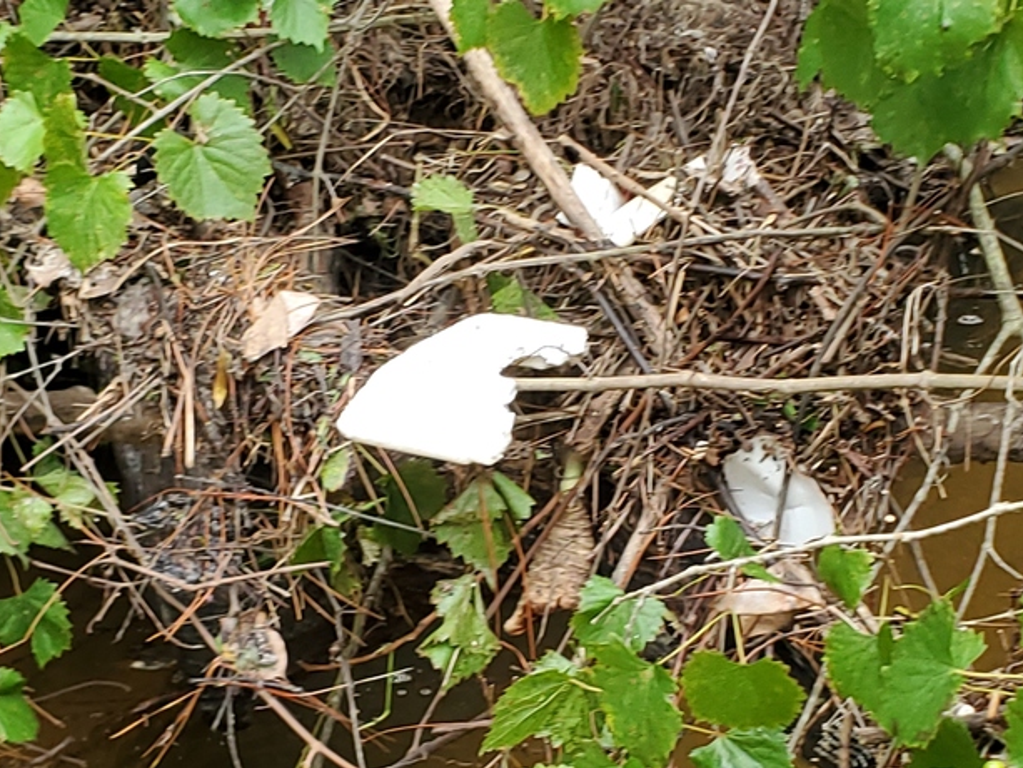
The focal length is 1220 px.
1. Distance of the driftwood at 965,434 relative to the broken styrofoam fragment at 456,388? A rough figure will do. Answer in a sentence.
The segment joining the broken styrofoam fragment at 456,388 and the driftwood at 965,434 has a length of 54 centimetres.
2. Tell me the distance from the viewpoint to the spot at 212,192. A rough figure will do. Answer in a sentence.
The z-distance from the camera to the spot at 212,192 is 104 centimetres.
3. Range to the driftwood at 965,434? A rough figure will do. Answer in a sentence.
The driftwood at 965,434 has a depth from the camera of 126 centimetres.
